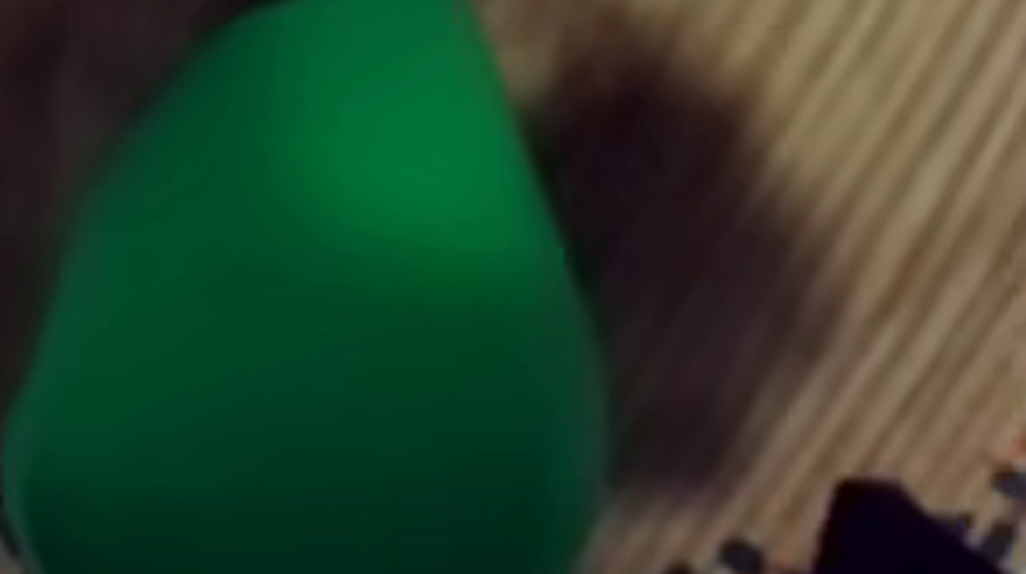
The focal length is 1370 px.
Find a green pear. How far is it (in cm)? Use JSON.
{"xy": [302, 383], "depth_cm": 12.0}
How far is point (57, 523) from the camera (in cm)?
12.5
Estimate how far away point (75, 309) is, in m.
0.123
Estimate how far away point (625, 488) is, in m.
0.178
